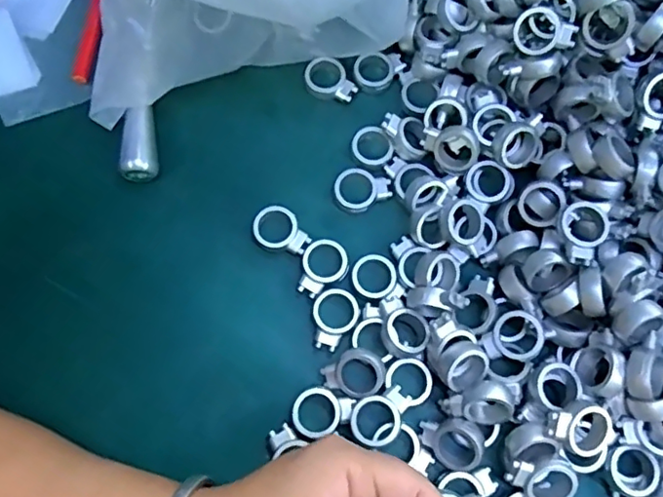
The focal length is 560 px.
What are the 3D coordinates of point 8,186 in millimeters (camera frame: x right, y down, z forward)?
(-194, -37, 347)

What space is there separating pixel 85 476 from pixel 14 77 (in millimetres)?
251

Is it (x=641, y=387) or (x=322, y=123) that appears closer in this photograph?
(x=641, y=387)

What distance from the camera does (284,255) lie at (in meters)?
0.331

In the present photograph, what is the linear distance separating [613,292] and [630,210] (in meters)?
0.052

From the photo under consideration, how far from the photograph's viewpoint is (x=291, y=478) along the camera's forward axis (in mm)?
229

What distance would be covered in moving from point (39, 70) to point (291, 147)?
16.8cm

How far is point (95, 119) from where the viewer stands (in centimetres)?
33.0

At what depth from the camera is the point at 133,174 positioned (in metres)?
0.332

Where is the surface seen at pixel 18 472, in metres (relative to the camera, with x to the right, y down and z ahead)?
(-0.131, 0.094, 0.242)

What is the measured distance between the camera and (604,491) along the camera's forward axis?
296 mm

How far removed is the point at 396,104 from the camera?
0.360 m

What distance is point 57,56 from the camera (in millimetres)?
366

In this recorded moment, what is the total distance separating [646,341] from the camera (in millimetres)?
281

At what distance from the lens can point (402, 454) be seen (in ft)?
0.987

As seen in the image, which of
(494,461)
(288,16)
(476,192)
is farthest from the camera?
(476,192)

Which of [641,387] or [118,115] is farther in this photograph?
[118,115]

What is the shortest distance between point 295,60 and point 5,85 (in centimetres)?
18.0

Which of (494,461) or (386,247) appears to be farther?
(386,247)

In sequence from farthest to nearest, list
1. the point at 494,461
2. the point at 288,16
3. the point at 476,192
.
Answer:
1. the point at 476,192
2. the point at 494,461
3. the point at 288,16

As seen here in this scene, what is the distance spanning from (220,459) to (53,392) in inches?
4.07

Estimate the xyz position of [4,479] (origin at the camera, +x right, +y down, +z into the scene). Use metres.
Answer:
(-0.134, 0.095, 0.238)

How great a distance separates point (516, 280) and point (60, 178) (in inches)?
10.90
